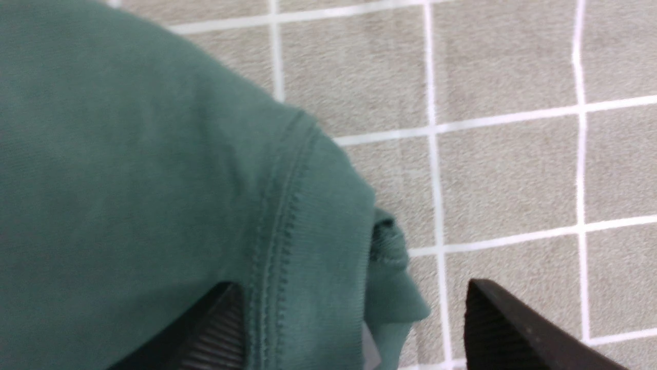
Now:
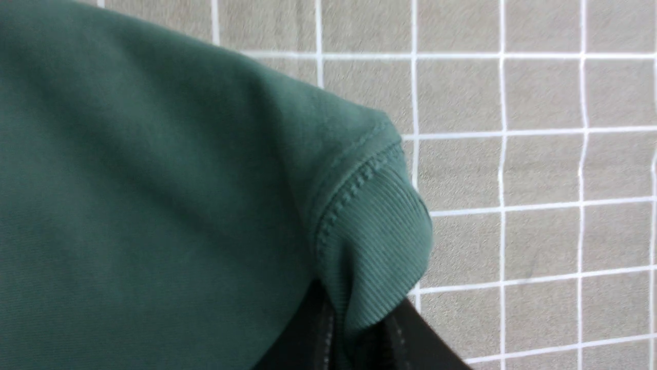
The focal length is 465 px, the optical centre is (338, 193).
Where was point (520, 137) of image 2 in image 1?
out of view
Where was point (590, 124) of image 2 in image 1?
out of view
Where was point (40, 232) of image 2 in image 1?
out of view
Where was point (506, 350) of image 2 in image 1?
out of view
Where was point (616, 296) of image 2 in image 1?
out of view
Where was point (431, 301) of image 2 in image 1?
[606, 245]
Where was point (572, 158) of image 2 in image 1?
out of view
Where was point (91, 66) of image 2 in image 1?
out of view
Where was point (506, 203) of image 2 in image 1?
out of view
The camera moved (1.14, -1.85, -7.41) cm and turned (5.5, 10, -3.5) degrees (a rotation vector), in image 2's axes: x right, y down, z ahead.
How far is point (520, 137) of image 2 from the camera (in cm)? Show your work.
Same point in image 1: out of view, so can't triangulate
Depth by eye ≈ 24.6 cm
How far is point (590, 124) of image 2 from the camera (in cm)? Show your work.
Same point in image 1: out of view, so can't triangulate
Depth by eye ≈ 25.4 cm
